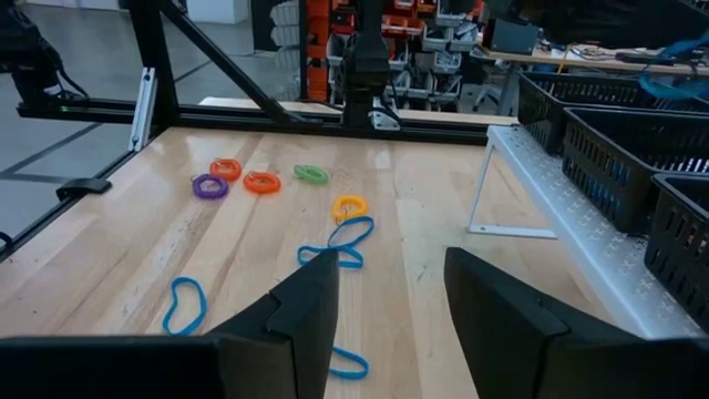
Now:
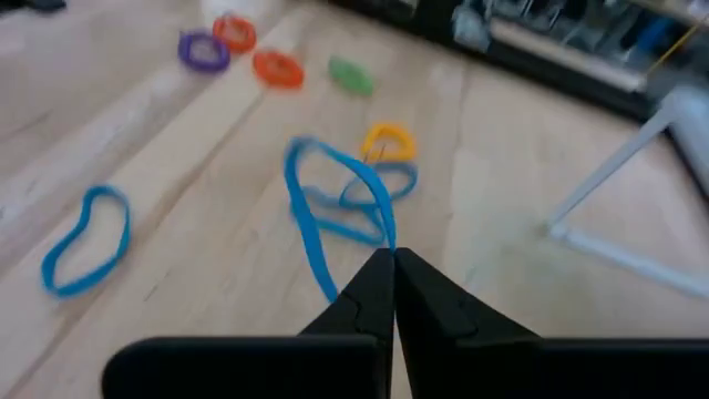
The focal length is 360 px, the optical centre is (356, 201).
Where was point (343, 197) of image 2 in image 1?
[329, 246]
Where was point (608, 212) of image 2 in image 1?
[509, 208]
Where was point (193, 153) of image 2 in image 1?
[225, 247]
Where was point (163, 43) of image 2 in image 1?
[181, 189]
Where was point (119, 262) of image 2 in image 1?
[204, 315]
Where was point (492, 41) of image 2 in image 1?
[401, 123]
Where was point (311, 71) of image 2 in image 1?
[284, 178]
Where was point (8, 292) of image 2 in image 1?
hidden
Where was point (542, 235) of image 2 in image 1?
[467, 233]
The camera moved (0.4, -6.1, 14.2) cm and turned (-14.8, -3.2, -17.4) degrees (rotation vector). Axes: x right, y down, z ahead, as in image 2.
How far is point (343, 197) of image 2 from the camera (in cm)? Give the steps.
Match in image 1: (329, 246)
Lens distortion: small
Corrected for the turn = (329, 246) rotated by (14.8, 3.2, 17.4) degrees = (351, 147)
Disparity in y = 147 - 197 = -50 px
Pixels from centre = 147 - 201 = -54 px
Depth = (focal length · move down - pixels from centre · move ahead) / disparity = (360 · (-6.1) - (-54) · 14.2) / (-50) = (-2196 - (-766.8)) / (-50) = -1429.2 / (-50) = 28.6 cm
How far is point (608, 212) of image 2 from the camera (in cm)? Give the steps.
Match in image 1: (509, 208)
Lens distortion: small
Corrected for the turn = (509, 208) rotated by (14.8, 3.2, 17.4) degrees = (540, 165)
Disparity in x = 540 - 608 = -68 px
Pixels from centre = 540 - 356 = 184 px
Depth = (focal length · move right - pixels from centre · move ahead) / disparity = (360 · 0.4 - 184 · 14.2) / (-68) = (144 - 2612.8) / (-68) = -2468.8 / (-68) = 36.3 cm
